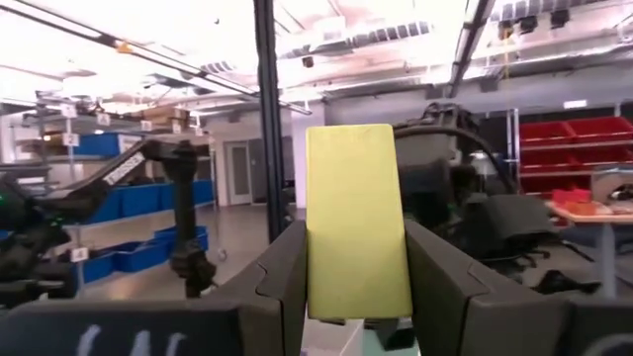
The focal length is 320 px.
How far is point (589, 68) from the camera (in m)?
3.738
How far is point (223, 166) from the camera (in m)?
4.737
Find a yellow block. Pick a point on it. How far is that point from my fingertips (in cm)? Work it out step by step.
Where the fingertips would meet: at (348, 234), depth ≈ 10.9 cm
Yellow block: at (359, 290), depth ≈ 8.9 cm
Ahead = object depth - fingertip depth = 8.9 - 10.9 = -2.0 cm
Right of the fingertips ≈ 0.1 cm
Down from the fingertips ≈ 1.2 cm
Distance = √(ahead² + right² + down²) = √((-2.0)² + 0.1² + 1.2²) = 2.3 cm
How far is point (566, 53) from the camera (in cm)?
354.1
